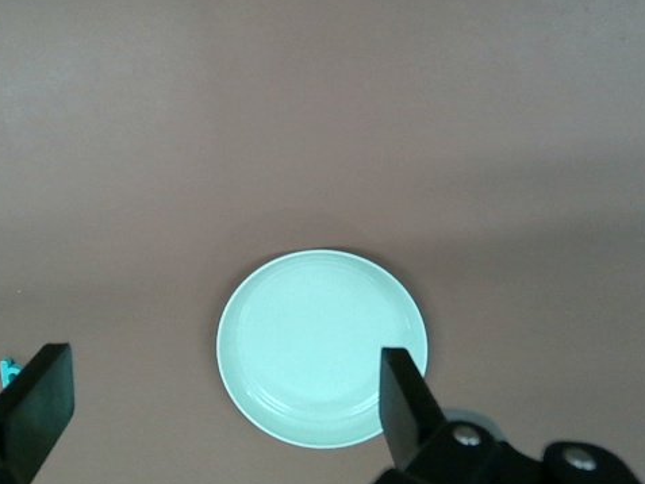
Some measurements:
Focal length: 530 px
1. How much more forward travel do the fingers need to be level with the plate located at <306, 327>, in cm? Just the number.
33.4
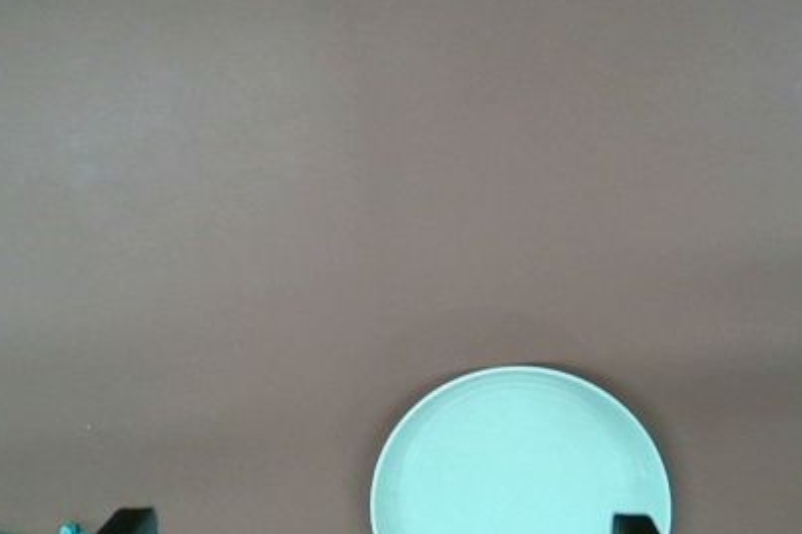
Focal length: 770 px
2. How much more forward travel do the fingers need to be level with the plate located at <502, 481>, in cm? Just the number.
34.9
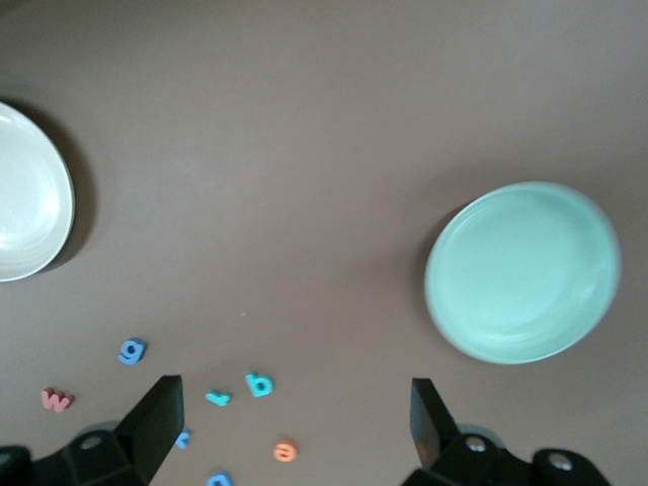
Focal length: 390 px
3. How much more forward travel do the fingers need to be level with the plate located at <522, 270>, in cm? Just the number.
26.9
